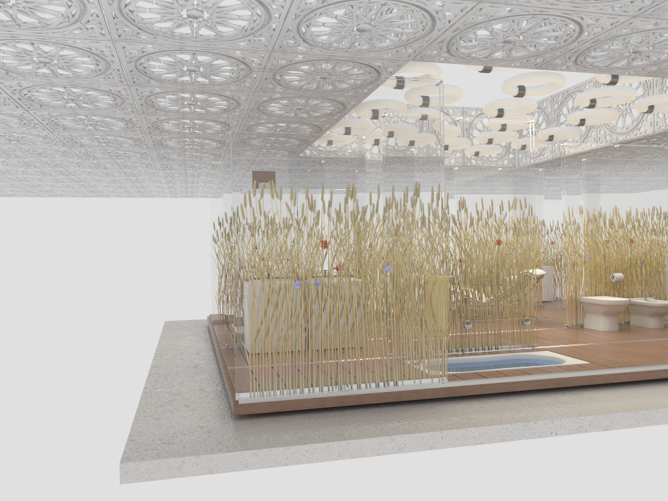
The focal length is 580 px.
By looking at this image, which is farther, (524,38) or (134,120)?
(134,120)

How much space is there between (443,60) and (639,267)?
523cm

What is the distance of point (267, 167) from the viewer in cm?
458

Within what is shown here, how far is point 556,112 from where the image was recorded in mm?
10853

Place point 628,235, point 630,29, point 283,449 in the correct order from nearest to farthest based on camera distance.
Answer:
point 283,449, point 630,29, point 628,235

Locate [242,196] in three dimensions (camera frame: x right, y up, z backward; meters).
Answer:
(-0.72, 0.43, -4.53)

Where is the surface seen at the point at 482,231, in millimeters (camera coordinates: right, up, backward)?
(1647, 206, -6422)

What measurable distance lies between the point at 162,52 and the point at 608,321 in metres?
6.50

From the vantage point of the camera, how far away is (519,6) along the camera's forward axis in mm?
3919

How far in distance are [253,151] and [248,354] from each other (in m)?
1.60

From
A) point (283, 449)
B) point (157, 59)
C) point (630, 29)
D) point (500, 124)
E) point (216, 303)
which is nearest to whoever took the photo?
point (283, 449)

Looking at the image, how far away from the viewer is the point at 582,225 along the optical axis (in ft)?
26.9

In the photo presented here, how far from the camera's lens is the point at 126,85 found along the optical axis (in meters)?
5.60

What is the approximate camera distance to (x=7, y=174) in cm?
1181

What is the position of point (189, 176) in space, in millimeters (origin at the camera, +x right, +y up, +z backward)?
(-3143, 1611, -12584)

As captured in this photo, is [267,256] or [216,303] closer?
[267,256]

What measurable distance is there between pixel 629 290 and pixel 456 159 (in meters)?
3.91

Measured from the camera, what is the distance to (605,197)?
326 inches

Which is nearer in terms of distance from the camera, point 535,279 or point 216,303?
point 535,279

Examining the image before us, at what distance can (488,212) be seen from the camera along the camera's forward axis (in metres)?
6.44

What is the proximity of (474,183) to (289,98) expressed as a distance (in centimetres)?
265

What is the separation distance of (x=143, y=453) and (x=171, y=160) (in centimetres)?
732

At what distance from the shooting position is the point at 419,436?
4.17m
